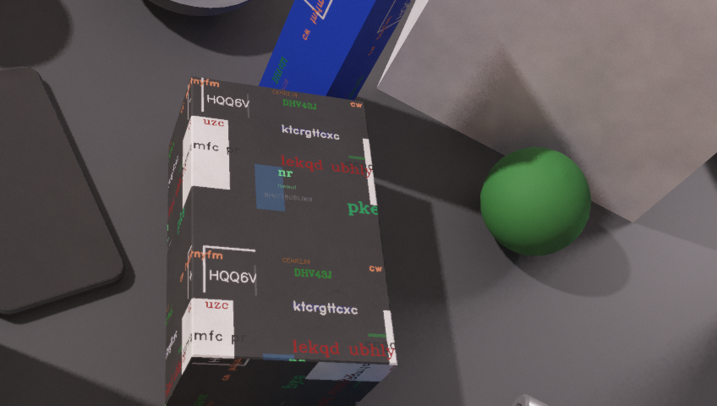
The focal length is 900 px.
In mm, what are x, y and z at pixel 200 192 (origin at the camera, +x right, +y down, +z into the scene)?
(-76, -5, 430)

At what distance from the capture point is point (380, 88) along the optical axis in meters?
0.598

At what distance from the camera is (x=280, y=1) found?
24.00 inches

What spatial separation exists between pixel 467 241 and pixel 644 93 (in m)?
0.138

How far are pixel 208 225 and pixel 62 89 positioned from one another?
0.504ft

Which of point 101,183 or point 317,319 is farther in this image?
point 101,183

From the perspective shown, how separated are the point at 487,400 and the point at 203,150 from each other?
0.212 metres

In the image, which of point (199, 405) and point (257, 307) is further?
point (199, 405)

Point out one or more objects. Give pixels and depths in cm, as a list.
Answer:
- box (273, 251): 42.7 cm
- ball (535, 201): 51.7 cm

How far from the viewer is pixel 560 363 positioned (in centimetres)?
53.5

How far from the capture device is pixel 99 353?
1.447 feet

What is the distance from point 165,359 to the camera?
0.451m

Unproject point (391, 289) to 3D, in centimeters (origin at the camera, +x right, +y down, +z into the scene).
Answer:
(1.9, 5.0, 52.0)

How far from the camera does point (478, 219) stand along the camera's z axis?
57.1cm

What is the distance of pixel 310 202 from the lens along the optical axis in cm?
44.9

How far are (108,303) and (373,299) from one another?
0.136 metres

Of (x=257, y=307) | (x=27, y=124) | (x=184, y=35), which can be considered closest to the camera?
(x=257, y=307)

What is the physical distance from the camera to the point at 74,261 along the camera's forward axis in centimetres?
45.2
